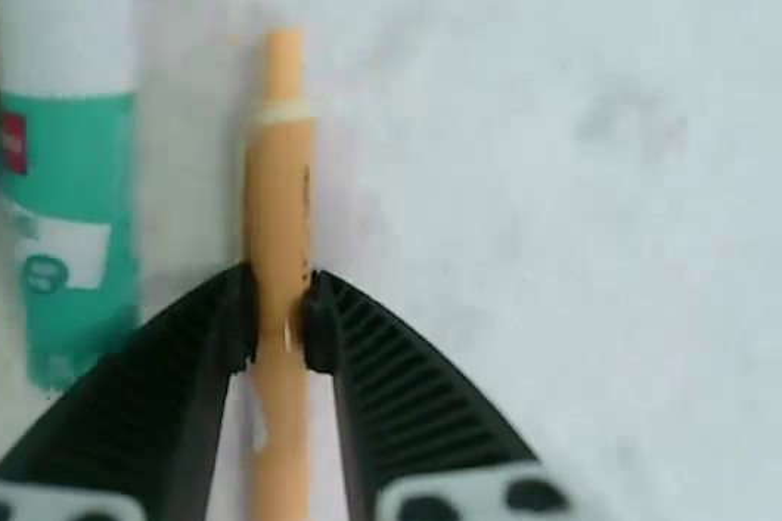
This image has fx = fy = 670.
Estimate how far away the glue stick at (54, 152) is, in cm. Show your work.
True size ≈ 2.1 cm
Edge pixels: (4, 154), (136, 150)
Size in pixels = √((136 - 4)² + (154 - 150)²) = 132 px
Distance = focal length × true size / size in pixels = 670 × 2.1 / 132 = 10.7 cm
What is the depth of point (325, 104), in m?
0.12
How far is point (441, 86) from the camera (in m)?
0.12
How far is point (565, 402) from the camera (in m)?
0.14
